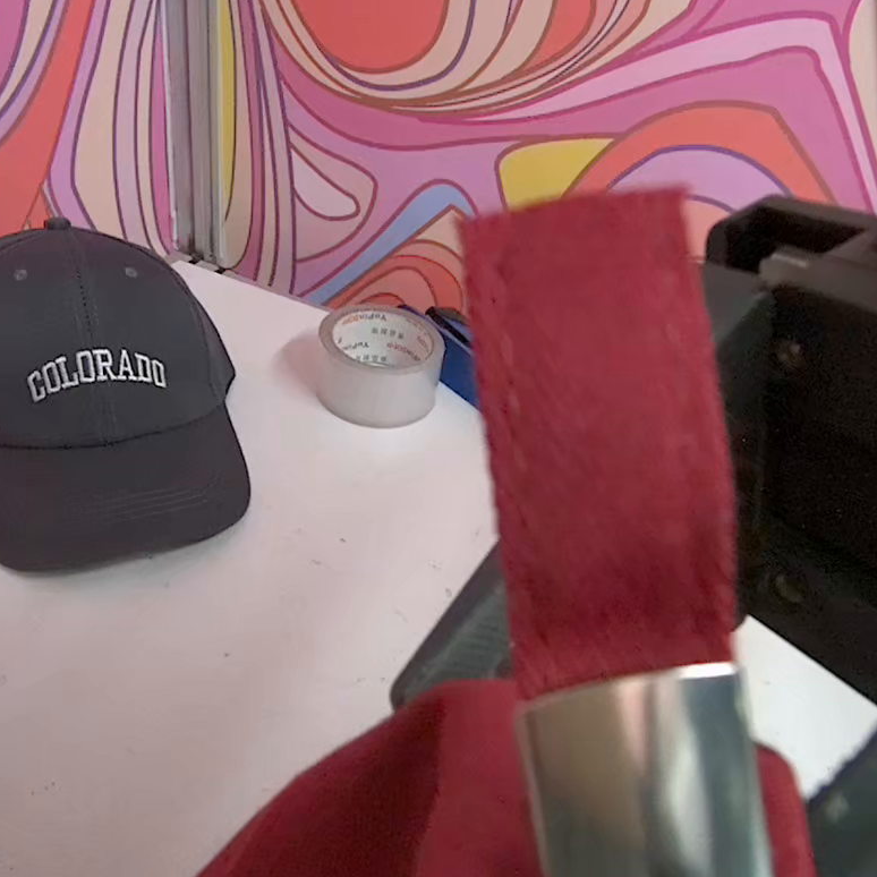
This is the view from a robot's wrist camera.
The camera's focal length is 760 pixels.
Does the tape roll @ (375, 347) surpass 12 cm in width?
no

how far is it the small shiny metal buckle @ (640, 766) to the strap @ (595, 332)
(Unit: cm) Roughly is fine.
roughly 3 cm

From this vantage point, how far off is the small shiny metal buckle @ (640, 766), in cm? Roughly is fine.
I'd estimate 6 cm.

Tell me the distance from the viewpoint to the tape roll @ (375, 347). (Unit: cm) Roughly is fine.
61 cm.

